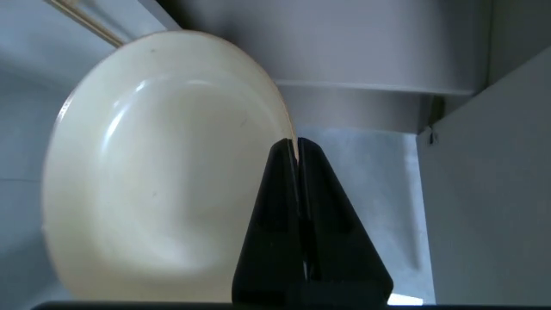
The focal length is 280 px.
Q: Give the 3D distance separating the surface at (459, 207) and the surface at (415, 261). I need it in centimeters.
A: 37.6
Q: Distance, the surface at (411, 282) to the surface at (24, 272) (centimeters)?
A: 99.2
Q: How far is the surface at (395, 257) away from the surface at (442, 133) (centimeters)?
A: 43.5
